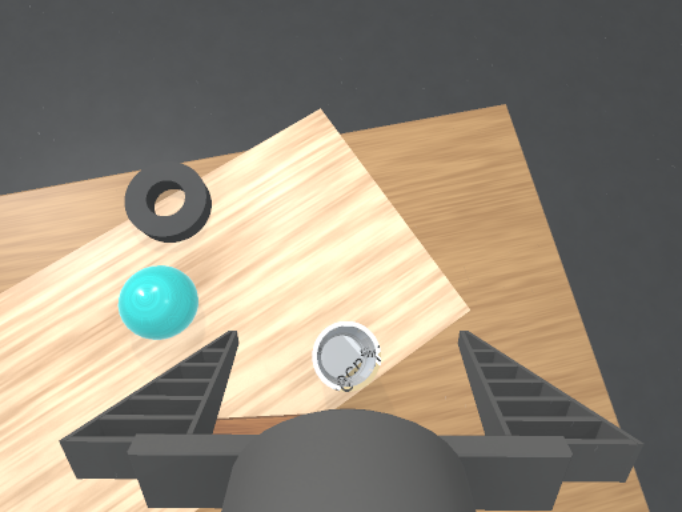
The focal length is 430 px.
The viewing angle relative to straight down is 14°.
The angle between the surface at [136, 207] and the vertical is 90°.
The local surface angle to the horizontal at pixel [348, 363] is 0°.
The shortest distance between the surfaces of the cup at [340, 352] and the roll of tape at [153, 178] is 14.2 cm.
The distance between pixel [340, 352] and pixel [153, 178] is 21.5 cm.
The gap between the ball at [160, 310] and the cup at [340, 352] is 9.7 cm.
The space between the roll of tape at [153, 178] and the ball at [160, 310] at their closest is 2.8 cm.
